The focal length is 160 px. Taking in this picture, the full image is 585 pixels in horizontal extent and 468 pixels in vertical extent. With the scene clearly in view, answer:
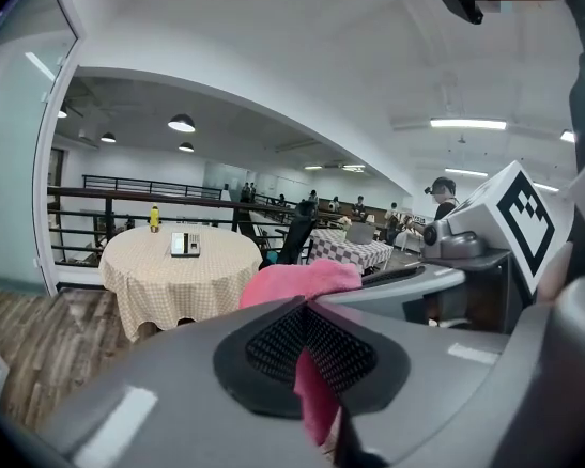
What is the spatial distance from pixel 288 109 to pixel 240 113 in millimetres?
3599

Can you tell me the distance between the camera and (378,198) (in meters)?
5.900

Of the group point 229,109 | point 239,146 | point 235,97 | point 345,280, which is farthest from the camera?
point 239,146

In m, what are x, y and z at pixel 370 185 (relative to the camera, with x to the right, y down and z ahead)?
(3.233, -2.007, 6.071)

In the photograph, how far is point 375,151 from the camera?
3.159m

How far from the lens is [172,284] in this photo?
0.603m

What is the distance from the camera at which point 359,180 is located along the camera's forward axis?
249.72 inches

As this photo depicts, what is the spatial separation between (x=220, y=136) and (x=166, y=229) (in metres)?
6.418

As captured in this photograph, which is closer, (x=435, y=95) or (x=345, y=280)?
(x=345, y=280)

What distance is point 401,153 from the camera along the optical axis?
409.4 centimetres

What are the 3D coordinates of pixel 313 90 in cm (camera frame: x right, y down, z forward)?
(29.0, -218.6, 191.4)

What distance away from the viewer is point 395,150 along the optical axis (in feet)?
12.485

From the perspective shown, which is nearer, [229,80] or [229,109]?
[229,80]

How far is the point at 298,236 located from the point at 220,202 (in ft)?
3.174

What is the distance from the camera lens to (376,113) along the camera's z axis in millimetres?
2888

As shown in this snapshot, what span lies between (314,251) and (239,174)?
6881mm

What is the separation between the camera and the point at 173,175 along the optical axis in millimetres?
5612

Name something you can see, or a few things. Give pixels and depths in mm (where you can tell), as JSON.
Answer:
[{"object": "pink cloth", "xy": [289, 281]}, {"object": "checked cover", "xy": [175, 276], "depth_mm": 652}, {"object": "yellow bottle", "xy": [155, 217], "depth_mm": 1020}]
